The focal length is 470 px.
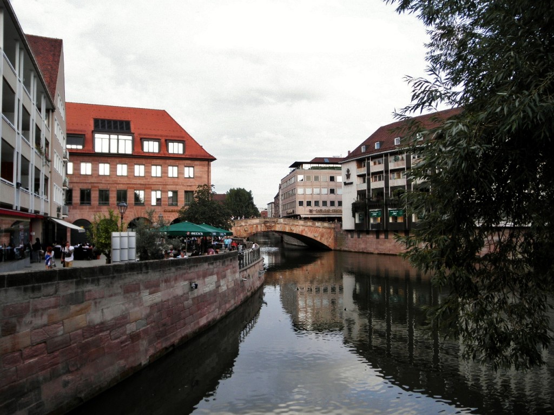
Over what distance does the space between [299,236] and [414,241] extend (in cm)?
6339

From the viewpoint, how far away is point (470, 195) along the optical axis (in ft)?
32.7

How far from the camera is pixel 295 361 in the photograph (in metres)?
16.0

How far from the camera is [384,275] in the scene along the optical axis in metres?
39.9

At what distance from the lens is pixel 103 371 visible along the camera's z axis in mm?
11844

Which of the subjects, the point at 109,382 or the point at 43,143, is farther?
the point at 43,143

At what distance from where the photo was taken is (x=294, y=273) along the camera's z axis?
1688 inches

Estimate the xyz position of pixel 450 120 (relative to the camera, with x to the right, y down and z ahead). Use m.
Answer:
(3.43, -1.72, 9.37)

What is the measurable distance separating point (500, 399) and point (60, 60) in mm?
36591

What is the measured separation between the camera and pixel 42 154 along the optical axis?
93.1 feet

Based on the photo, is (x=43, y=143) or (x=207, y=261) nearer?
(x=207, y=261)

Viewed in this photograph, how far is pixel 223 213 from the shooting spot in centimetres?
4147

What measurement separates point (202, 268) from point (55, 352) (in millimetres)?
9492

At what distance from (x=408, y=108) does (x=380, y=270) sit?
34.6 metres

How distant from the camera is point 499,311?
405 inches

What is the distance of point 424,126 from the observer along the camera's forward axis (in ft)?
36.3

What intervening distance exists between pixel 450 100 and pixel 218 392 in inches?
394

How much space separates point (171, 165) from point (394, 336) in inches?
1365

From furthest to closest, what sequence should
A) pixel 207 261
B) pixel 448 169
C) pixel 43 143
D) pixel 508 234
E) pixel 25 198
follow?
pixel 43 143, pixel 25 198, pixel 207 261, pixel 508 234, pixel 448 169

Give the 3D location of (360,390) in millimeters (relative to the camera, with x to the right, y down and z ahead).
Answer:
(2383, 5255, 13578)

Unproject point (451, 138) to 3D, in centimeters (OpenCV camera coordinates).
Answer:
(323, -129, 875)

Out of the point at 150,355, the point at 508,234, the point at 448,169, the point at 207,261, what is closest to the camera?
the point at 448,169

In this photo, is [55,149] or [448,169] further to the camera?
[55,149]
